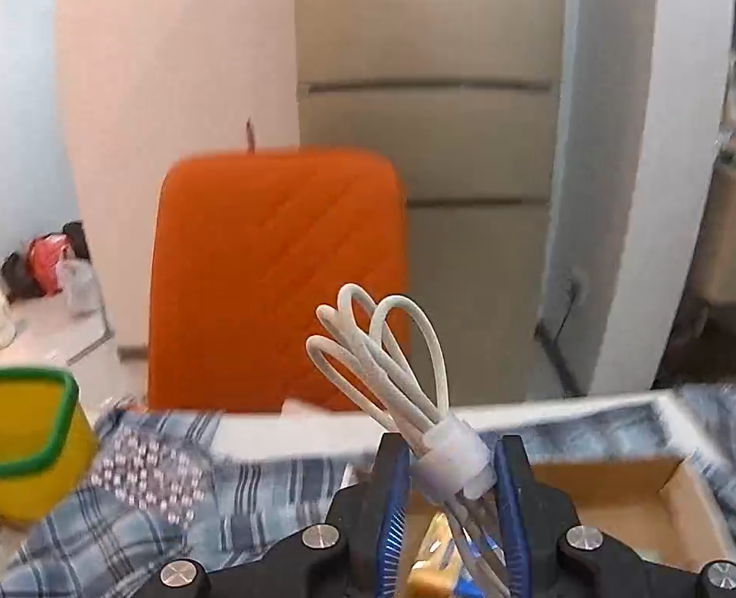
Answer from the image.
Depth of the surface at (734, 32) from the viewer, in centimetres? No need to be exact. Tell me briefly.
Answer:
The surface at (734, 32) sits 102cm from the camera.
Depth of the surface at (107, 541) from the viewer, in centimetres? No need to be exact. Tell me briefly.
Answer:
The surface at (107, 541) sits 25cm from the camera.
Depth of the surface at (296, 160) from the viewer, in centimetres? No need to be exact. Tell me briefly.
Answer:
The surface at (296, 160) sits 53cm from the camera.
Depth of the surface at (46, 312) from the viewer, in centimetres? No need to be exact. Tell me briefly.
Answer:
The surface at (46, 312) sits 213cm from the camera.
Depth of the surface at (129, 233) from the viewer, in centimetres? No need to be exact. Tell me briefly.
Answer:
The surface at (129, 233) sits 149cm from the camera.
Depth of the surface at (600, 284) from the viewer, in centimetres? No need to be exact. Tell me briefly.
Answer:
The surface at (600, 284) sits 120cm from the camera.
